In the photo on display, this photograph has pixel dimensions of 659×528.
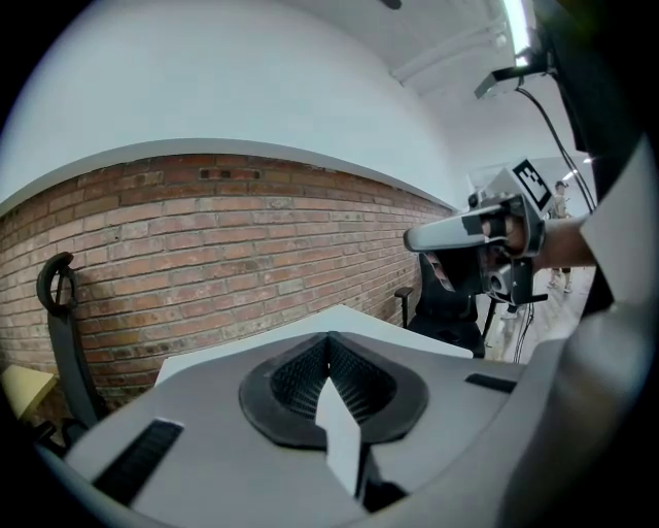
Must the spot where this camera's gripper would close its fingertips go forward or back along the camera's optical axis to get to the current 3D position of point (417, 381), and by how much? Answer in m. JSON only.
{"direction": "back", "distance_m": 0.058}

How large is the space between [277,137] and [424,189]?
1.199 m

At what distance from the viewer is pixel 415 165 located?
99.9 centimetres

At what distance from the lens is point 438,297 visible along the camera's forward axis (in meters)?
1.061

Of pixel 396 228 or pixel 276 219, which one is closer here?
pixel 276 219

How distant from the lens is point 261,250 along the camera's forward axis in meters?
0.547

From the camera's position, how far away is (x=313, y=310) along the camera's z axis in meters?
0.688

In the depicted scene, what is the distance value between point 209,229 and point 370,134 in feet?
2.867

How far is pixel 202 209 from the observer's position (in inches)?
16.45

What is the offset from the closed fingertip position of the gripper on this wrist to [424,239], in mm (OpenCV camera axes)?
(89, -76, 33)

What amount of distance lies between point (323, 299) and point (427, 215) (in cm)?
149.6

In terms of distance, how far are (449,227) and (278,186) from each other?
1.995 feet

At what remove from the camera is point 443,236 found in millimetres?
134

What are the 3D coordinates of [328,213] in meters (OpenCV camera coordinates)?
(-0.003, -0.229, 0.718)

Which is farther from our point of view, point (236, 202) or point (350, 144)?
point (350, 144)

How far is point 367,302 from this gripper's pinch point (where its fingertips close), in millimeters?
846

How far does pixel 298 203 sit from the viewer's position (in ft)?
2.053

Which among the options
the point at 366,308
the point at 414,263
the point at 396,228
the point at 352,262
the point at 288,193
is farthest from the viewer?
the point at 414,263

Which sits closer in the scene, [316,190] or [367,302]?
[316,190]

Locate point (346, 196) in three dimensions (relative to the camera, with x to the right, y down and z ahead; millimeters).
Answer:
(89, -345, 778)

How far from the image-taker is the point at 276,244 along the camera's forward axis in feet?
1.906

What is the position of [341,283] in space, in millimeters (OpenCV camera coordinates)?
(59, 106, 778)

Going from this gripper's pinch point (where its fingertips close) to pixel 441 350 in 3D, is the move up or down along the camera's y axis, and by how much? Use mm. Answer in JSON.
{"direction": "down", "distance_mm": 194}

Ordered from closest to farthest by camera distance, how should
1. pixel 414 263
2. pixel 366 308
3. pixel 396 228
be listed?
pixel 366 308 → pixel 396 228 → pixel 414 263

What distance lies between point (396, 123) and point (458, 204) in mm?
1986

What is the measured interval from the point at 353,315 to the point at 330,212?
48.1 cm

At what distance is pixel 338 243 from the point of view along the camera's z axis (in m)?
0.759
